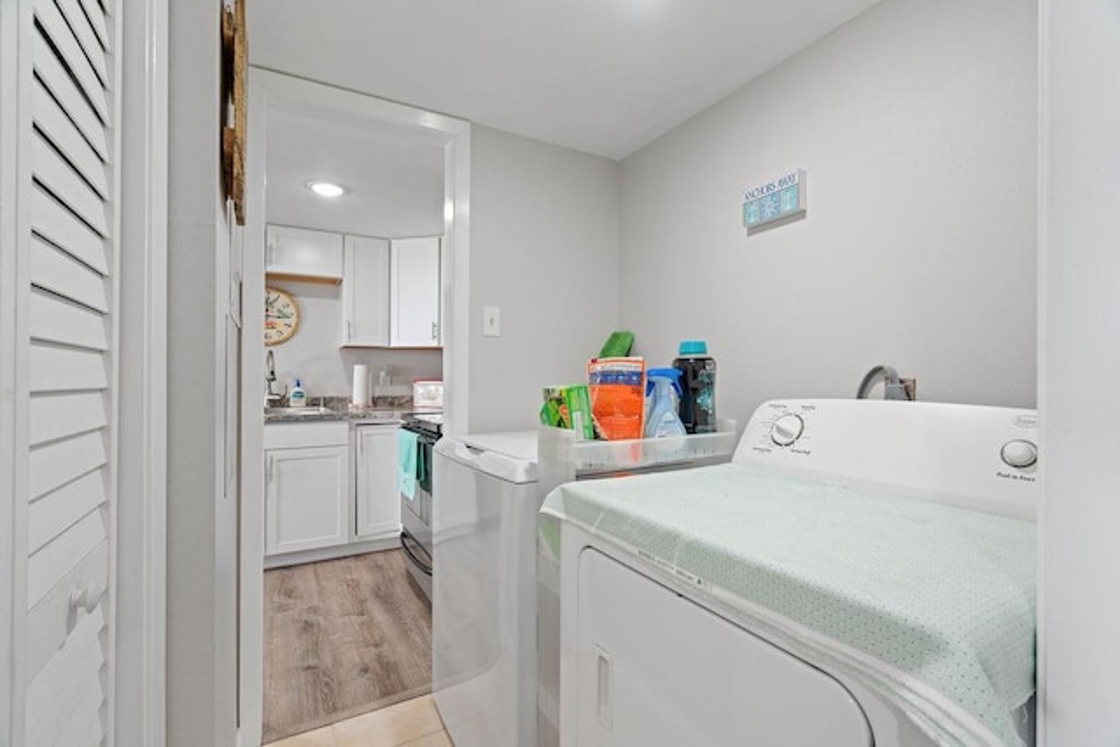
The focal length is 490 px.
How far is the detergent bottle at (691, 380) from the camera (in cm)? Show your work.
Edges: (694, 339), (694, 433)
Physical size ≈ 27.0 cm
Apparent size = 433 - 339 = 94 px
Distance = focal length · physical size / apparent size = 490 · 27.0 / 94 = 140.7 cm
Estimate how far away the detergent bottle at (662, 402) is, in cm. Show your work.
Edges: (662, 367), (665, 437)
Physical size ≈ 19.0 cm
Apparent size = √((665 - 662)² + (437 - 367)²) = 70 px
Distance = focal length · physical size / apparent size = 490 · 19.0 / 70 = 133.0 cm
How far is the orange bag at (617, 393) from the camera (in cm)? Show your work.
Edges: (617, 357), (617, 441)
Physical size ≈ 21.7 cm
Apparent size = 441 - 357 = 84 px
Distance = focal length · physical size / apparent size = 490 · 21.7 / 84 = 126.6 cm
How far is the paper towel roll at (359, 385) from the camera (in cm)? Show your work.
Edges: (361, 363), (361, 408)
Physical size ≈ 35.3 cm
Apparent size = 408 - 363 = 45 px
Distance = focal length · physical size / apparent size = 490 · 35.3 / 45 = 384.4 cm
